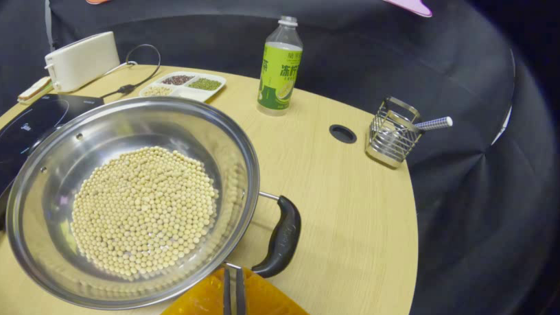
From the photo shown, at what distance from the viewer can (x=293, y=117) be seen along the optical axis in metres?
0.423

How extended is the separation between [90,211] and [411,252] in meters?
0.411

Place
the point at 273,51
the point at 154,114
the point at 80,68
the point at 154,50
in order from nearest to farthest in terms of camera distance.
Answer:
the point at 154,114
the point at 273,51
the point at 80,68
the point at 154,50

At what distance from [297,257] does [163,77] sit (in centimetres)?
50.7

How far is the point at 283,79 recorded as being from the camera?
1.175 feet

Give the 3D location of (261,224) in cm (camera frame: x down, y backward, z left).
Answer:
(8.3, -23.4, 1.9)

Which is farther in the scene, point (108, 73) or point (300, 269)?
point (108, 73)

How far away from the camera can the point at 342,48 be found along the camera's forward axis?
0.514 meters

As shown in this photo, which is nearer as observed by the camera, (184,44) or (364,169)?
(364,169)

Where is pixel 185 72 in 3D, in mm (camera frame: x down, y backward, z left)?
(-250, -478, 218)

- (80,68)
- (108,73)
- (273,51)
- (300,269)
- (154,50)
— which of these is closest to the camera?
(300,269)

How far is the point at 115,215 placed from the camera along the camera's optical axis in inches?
6.79

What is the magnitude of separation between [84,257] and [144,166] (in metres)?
0.137

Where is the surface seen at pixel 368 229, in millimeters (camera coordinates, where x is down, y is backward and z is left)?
(99, -258, -120)

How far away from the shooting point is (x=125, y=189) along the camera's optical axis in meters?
0.197

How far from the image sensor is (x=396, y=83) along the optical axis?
0.532m

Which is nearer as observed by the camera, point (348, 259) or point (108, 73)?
point (348, 259)

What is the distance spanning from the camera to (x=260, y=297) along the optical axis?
3.65 inches

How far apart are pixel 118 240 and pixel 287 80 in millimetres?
360

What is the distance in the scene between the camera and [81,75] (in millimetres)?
379

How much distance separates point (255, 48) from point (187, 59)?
23.0 cm

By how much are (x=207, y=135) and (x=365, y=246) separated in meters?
0.236

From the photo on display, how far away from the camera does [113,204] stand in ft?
0.590
